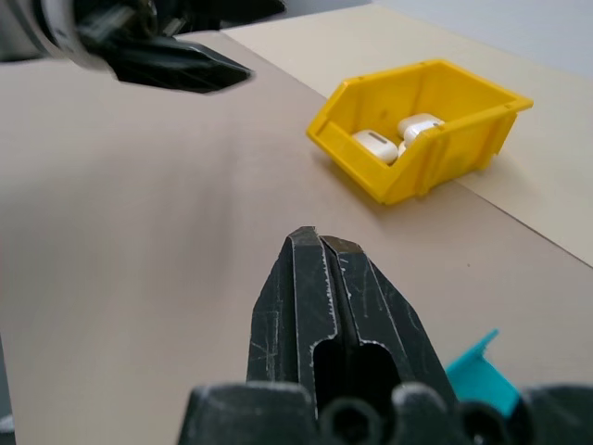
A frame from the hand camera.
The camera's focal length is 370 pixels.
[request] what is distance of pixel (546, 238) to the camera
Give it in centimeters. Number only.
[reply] 29.8
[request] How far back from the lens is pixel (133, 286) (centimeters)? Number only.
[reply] 25.9
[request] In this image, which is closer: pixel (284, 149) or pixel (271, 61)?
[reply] pixel (284, 149)
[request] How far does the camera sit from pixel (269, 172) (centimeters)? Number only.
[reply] 35.6
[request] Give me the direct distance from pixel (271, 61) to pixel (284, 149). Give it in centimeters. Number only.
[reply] 25.1
